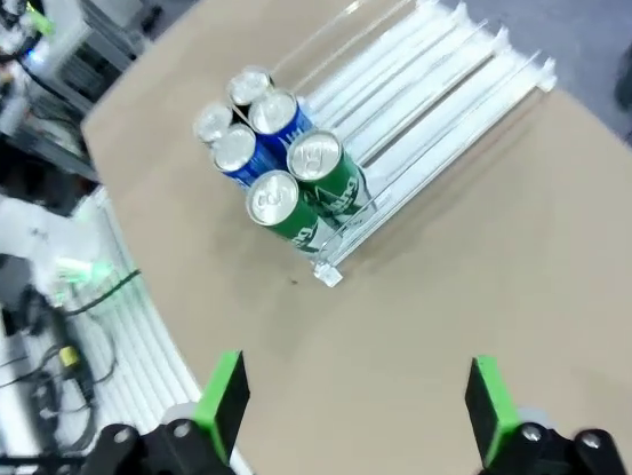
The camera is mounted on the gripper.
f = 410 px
6 centimeters wide hole, the green can @ (319, 163) pass or not Yes
